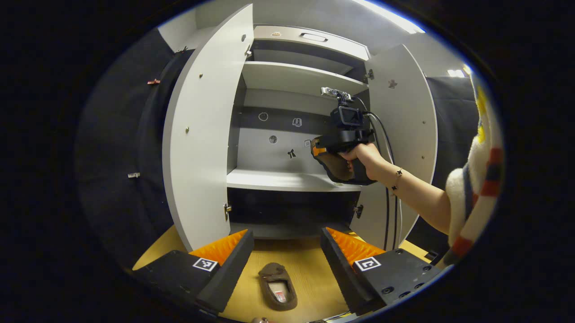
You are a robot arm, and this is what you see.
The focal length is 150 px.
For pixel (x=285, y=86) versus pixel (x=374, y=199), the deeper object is pixel (x=285, y=86).
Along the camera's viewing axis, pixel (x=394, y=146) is 32.2 cm out.
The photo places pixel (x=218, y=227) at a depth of 30.4 cm.
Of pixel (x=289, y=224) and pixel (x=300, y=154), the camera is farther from pixel (x=300, y=154).
